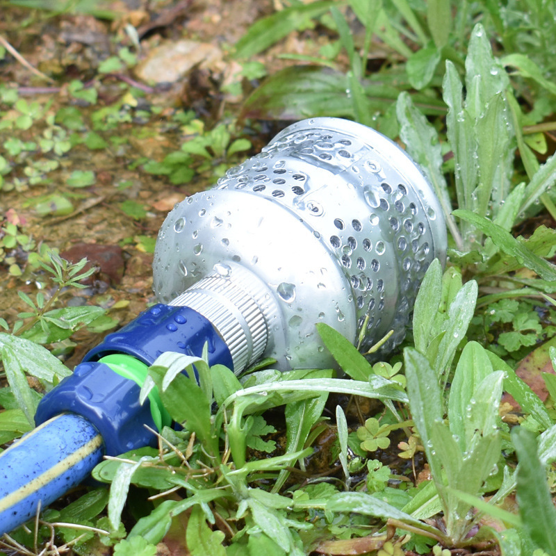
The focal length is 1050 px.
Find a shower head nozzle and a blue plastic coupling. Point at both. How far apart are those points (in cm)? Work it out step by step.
Shower head nozzle: pixel (312, 236), depth ≈ 27.8 cm
Blue plastic coupling: pixel (124, 383), depth ≈ 25.7 cm
Offset across the image ≈ 6.0 cm
Depth offset = 27.8 - 25.7 = 2.1 cm
Distance = √(offset across the image² + depth offset²) = √(6.0² + 2.1²) = 6.4 cm
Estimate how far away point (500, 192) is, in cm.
34.8
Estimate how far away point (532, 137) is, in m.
0.382
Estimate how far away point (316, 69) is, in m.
0.415
